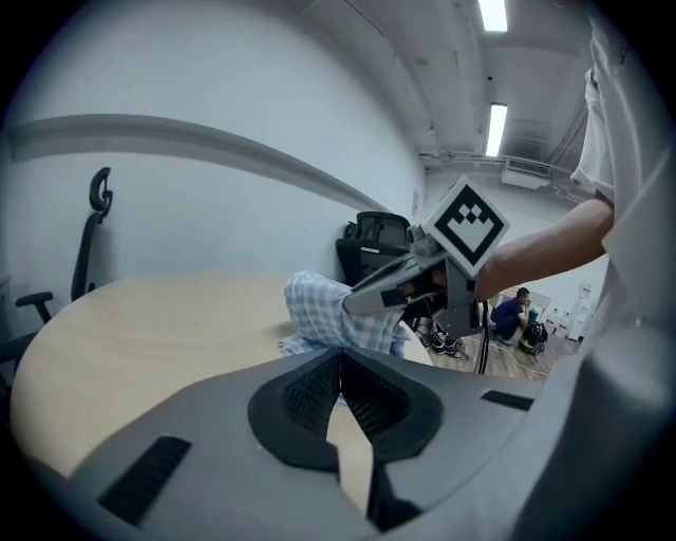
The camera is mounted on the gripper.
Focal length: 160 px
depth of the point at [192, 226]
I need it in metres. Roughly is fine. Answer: 0.74 metres
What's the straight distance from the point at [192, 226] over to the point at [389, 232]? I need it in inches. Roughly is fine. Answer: 44 inches
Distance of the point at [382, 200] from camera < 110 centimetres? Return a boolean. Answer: false
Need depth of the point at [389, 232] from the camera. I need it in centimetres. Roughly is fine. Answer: 75 centimetres
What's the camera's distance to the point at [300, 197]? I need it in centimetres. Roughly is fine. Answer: 128 centimetres
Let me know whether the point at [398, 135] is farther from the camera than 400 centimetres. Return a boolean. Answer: false
